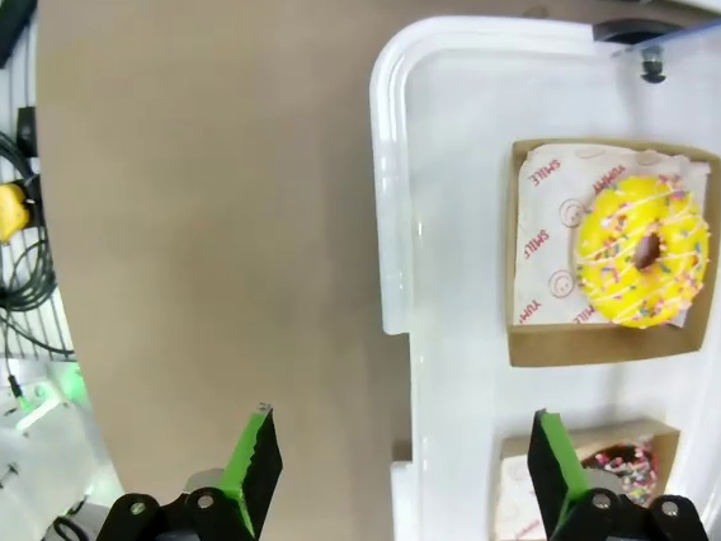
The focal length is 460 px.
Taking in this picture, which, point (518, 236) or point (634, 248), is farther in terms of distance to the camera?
point (518, 236)

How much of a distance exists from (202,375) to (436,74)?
0.25 meters

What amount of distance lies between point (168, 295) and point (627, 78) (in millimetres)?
333

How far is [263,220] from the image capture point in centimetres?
28.3

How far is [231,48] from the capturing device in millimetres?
257

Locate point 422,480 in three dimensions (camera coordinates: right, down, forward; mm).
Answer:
(44, 151, 305)

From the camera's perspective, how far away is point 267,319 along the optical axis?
30.0 centimetres

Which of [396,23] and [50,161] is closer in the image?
[396,23]

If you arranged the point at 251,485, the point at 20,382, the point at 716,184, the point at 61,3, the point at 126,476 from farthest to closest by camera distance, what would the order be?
1. the point at 20,382
2. the point at 126,476
3. the point at 61,3
4. the point at 716,184
5. the point at 251,485

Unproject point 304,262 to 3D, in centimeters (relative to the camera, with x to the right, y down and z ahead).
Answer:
(-3.5, -0.5, 28.7)

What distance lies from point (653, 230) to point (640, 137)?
0.199 ft

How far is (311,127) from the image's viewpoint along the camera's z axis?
0.873ft

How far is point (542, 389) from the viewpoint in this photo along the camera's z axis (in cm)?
29.2

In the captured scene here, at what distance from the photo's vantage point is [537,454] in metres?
0.12

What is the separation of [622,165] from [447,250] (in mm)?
122

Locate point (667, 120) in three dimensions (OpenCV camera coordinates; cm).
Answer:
(19.3, -9.8, 23.6)

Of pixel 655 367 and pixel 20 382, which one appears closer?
pixel 655 367

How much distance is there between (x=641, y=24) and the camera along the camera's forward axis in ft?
0.57

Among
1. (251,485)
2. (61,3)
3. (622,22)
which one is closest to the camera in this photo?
(251,485)

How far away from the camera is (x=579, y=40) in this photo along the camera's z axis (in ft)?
0.71

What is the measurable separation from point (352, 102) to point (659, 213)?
19.1cm

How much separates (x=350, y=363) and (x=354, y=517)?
144 millimetres

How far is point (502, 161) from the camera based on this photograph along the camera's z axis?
0.26 metres
